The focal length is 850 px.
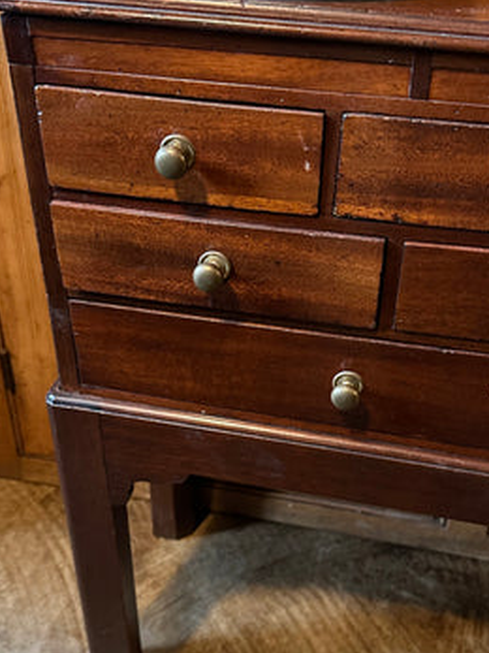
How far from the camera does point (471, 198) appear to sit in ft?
2.41

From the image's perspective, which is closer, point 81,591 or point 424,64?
point 424,64

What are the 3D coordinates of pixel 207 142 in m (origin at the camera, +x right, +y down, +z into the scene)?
(-0.03, -0.16, 0.77)

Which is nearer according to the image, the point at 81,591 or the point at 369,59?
the point at 369,59

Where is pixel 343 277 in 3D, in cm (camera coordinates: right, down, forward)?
(9, -4, 79)

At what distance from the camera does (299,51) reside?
28.4 inches

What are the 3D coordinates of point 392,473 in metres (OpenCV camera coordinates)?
(0.15, 0.15, 0.88)

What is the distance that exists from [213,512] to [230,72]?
38.1 inches

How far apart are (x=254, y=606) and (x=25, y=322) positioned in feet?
1.96

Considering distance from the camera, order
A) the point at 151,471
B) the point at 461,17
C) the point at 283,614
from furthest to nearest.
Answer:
the point at 283,614 → the point at 151,471 → the point at 461,17

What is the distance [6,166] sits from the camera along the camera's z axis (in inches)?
50.7

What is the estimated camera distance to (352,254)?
0.78 metres

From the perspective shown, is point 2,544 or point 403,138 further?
point 2,544

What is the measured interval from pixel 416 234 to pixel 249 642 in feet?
2.56

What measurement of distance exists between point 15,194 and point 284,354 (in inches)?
25.1

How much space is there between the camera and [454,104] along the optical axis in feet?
2.33

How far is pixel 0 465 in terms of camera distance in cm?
159

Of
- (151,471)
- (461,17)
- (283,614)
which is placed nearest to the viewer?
(461,17)

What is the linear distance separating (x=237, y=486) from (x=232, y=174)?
32.9 inches

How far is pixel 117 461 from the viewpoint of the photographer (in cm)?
97

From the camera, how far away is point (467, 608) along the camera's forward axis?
4.39 ft

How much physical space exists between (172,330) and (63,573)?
695 millimetres

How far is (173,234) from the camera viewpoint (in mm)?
814
